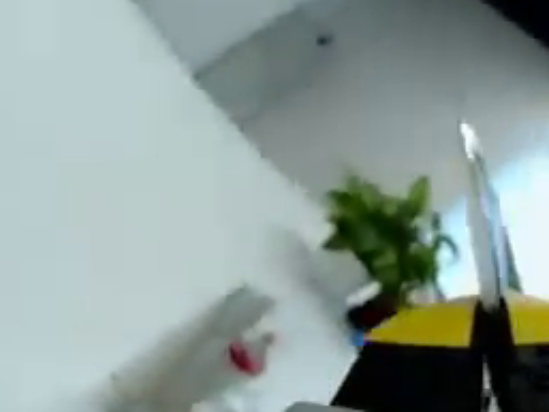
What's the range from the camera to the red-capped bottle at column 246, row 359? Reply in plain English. The camera sees the red-capped bottle at column 246, row 359 at a depth of 33.9 cm.
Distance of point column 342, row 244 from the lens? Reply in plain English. Seen from the camera, point column 342, row 244 lies at a depth of 101.5 cm.
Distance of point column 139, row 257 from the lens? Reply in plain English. The range from the camera to point column 139, row 257 is 53.5 cm.
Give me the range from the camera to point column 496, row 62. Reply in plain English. Point column 496, row 62 is at a depth of 252.7 cm.
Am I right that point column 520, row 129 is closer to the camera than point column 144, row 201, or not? no
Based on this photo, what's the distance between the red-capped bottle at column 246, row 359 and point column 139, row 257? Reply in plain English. The distance from the red-capped bottle at column 246, row 359 to point column 139, row 257 is 24.5 cm.
